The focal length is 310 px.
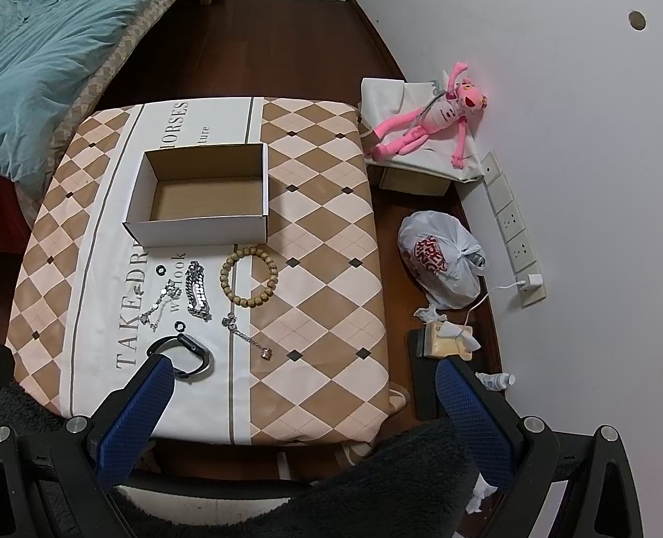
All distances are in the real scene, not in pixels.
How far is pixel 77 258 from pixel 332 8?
2390mm

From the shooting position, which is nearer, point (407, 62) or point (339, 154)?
point (339, 154)

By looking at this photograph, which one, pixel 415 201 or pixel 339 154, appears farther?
pixel 415 201

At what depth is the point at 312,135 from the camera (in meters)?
0.507

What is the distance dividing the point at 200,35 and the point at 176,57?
0.963 feet

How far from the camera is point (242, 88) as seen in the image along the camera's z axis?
3.847 feet

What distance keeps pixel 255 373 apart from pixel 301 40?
69.77 inches

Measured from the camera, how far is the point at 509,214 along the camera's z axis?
0.753 m

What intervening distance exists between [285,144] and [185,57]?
1351 millimetres

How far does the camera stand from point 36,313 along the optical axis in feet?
0.990

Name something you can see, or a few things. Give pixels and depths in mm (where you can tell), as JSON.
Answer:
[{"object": "pink plush toy", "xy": [434, 123], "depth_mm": 874}, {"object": "white plastic bag", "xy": [442, 258], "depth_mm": 764}, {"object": "silver chain bracelet", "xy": [198, 291]}, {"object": "pendant chain", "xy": [249, 336]}, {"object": "wooden bead bracelet", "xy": [250, 279]}, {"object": "wall socket strip", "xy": [516, 227], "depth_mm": 733}]

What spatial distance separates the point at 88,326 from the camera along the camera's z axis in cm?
31.9

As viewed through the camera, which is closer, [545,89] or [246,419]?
[246,419]

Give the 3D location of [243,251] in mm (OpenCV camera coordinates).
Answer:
(-114, -23, 395)

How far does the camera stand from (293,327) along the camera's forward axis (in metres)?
0.376

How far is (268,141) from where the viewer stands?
486 mm

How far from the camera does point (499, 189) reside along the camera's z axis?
78.1cm

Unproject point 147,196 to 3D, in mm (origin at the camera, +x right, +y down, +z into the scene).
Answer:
(-258, -104, 381)
